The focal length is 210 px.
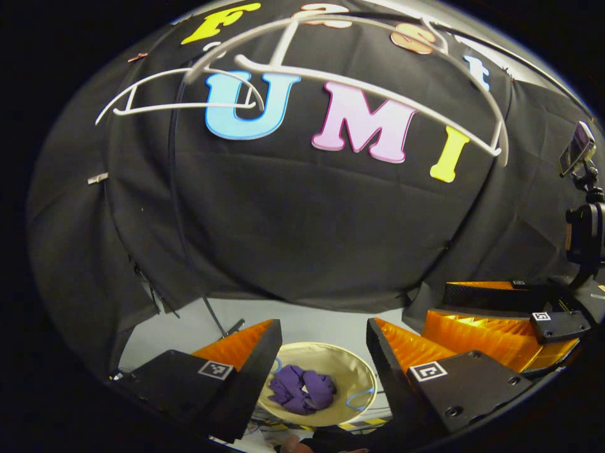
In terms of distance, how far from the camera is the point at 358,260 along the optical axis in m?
0.826

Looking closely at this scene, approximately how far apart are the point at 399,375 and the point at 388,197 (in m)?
0.715

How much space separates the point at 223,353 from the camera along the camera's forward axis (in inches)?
3.34

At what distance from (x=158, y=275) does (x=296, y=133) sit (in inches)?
39.31

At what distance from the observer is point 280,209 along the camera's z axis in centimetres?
72.7

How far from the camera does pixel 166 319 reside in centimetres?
86.3

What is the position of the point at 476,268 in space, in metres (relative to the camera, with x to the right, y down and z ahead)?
(0.847, 0.234, 0.693)

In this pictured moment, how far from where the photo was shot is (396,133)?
58.1 cm

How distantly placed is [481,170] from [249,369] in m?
1.062

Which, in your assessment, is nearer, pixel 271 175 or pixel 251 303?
pixel 271 175

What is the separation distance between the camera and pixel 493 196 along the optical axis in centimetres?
61.9

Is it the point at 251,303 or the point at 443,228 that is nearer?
the point at 443,228

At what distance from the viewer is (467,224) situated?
28.96 inches

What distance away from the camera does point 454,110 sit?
500 millimetres

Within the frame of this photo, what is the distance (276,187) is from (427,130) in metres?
0.612

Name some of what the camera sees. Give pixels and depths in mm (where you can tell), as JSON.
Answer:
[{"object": "grey floor", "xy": [314, 324], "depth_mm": 857}, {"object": "round laundry hamper", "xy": [357, 372]}]

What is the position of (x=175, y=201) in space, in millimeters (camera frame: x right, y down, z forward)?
(-335, -76, 449)

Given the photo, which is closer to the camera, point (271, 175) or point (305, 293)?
point (271, 175)
